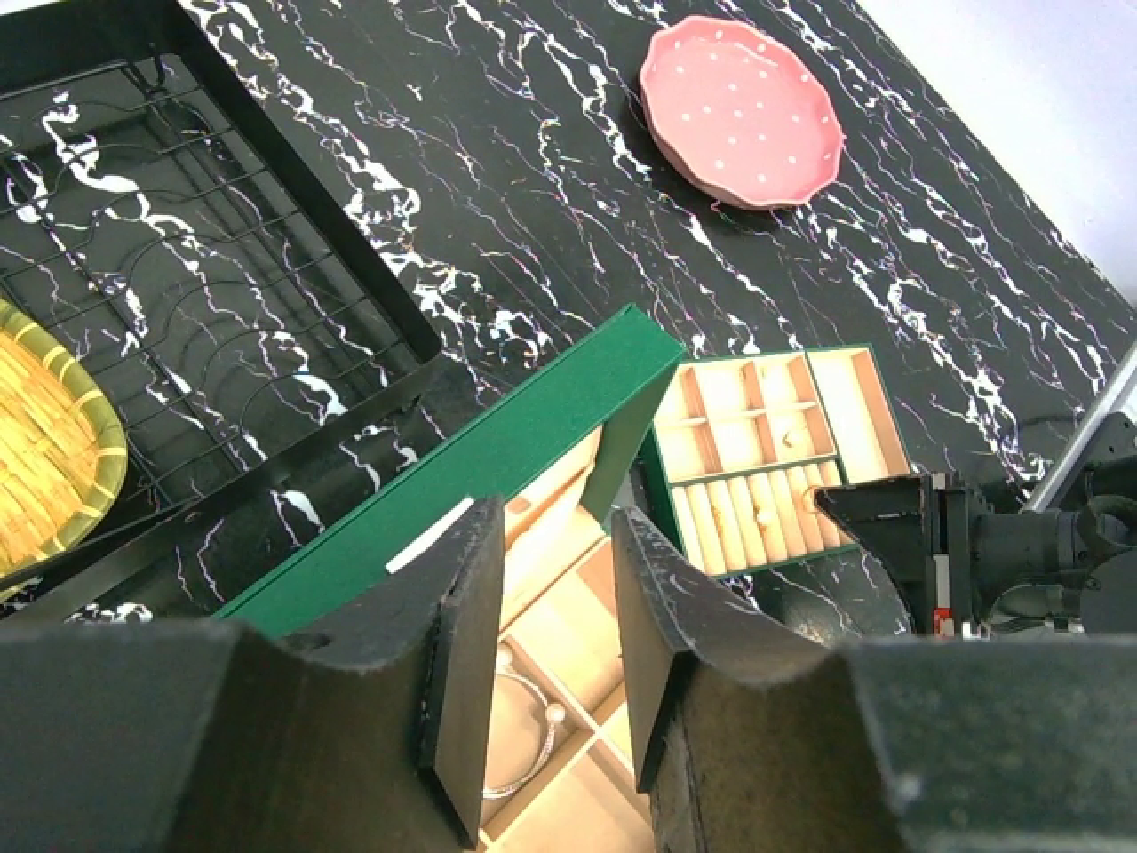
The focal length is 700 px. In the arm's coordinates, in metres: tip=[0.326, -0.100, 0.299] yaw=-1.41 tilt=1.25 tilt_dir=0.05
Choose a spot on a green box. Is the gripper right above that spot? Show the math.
Green box: at (610, 381)
Where the gripper would land: (418, 631)
Error right in the image: about 0.037 m
Error up in the image: about 0.068 m
Image right, in the arm's axes = (cos(yaw), sin(yaw)) = (cos(-1.41), sin(-1.41)) = (0.160, -0.987)
Image up, in the arm's axes = (-sin(yaw), cos(yaw)) = (0.987, 0.160)
Move = error right * image right + error up * image up = 0.037 * (0.160, -0.987) + 0.068 * (0.987, 0.160) = (0.073, -0.026) m
New position = tip + move = (0.326, -0.100) + (0.073, -0.026) = (0.399, -0.126) m
Length of the move = sqrt(0.073^2 + (-0.026)^2) = 0.077 m
Lined up (within 0.02 m)? 0.077 >= 0.02, so no
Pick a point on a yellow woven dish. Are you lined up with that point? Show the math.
Yellow woven dish: at (61, 430)
Where the gripper would land: (418, 631)
Error right in the image: about -0.188 m
Error up in the image: about 0.085 m
Image right, in the arm's axes = (cos(yaw), sin(yaw)) = (cos(-1.41), sin(-1.41)) = (0.160, -0.987)
Image up, in the arm's axes = (-sin(yaw), cos(yaw)) = (0.987, 0.160)
Move = error right * image right + error up * image up = -0.188 * (0.160, -0.987) + 0.085 * (0.987, 0.160) = (0.054, 0.199) m
New position = tip + move = (0.326, -0.100) + (0.054, 0.199) = (0.380, 0.099) m
Length of the move = sqrt(0.054^2 + 0.199^2) = 0.206 m
Lined up (within 0.02 m)? 0.206 >= 0.02, so no
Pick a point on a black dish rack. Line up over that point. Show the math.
Black dish rack: at (174, 244)
Where the gripper would land: (418, 631)
Error right in the image: about -0.170 m
Error up in the image: about 0.225 m
Image right, in the arm's axes = (cos(yaw), sin(yaw)) = (cos(-1.41), sin(-1.41)) = (0.160, -0.987)
Image up, in the arm's axes = (-sin(yaw), cos(yaw)) = (0.987, 0.160)
Move = error right * image right + error up * image up = -0.170 * (0.160, -0.987) + 0.225 * (0.987, 0.160) = (0.195, 0.204) m
New position = tip + move = (0.326, -0.100) + (0.195, 0.204) = (0.521, 0.104) m
Length of the move = sqrt(0.195^2 + 0.204^2) = 0.282 m
Lined up before the move (within 0.02 m)? 0.282 >= 0.02, so no
